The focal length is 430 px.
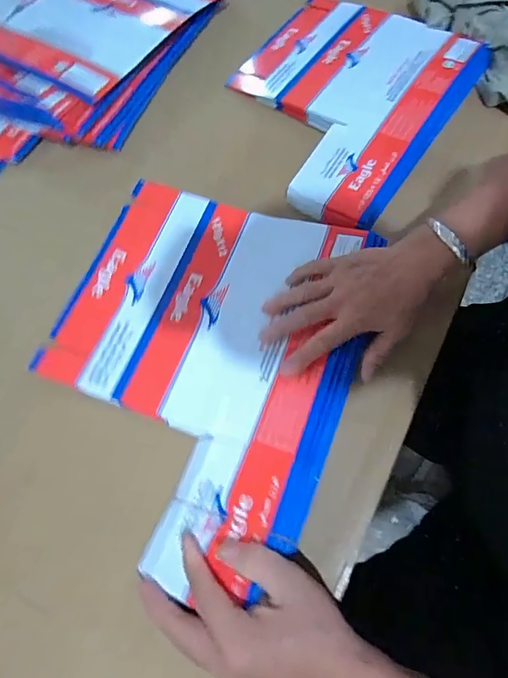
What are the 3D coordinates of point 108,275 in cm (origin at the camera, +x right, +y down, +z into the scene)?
(-15.2, -7.8, 49.9)

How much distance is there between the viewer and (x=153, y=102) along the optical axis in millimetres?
547

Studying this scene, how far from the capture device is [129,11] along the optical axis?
2.008 feet

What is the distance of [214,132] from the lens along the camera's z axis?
56.0 centimetres

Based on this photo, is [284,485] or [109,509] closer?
[284,485]

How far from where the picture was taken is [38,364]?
47.4 centimetres

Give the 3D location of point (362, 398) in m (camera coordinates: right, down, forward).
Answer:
(0.109, 0.053, 0.421)

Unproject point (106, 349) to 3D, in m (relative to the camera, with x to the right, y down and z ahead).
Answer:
(-0.140, 0.002, 0.474)

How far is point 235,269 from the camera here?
473 millimetres

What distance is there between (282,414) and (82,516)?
8.93 inches

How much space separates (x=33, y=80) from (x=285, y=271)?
42.9cm

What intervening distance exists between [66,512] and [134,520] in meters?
0.064

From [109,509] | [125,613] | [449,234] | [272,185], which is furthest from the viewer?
[272,185]

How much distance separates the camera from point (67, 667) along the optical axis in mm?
419

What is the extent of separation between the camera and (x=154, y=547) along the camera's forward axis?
1.330 feet

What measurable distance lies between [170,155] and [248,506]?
1.407ft

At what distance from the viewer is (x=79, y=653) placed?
423 millimetres

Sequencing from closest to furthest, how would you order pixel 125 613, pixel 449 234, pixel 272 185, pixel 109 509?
pixel 449 234, pixel 125 613, pixel 109 509, pixel 272 185

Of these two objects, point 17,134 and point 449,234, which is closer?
point 449,234

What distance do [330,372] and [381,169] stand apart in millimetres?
243

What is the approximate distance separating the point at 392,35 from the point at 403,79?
0.302 ft

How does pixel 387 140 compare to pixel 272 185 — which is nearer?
pixel 387 140

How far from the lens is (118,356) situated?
0.472 meters
